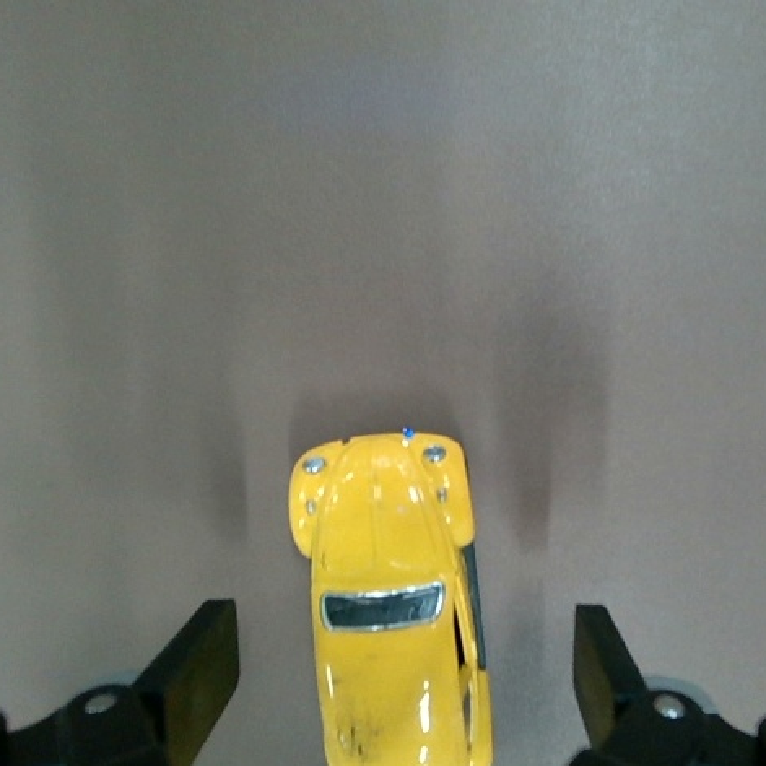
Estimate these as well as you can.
1. How much left-right adjustment before the fingers are lined up with the car at pixel (394, 626), in mm?
Left by 3 mm.
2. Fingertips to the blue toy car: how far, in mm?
Not in view.
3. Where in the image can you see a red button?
Not found.
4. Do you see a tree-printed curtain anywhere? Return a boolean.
False
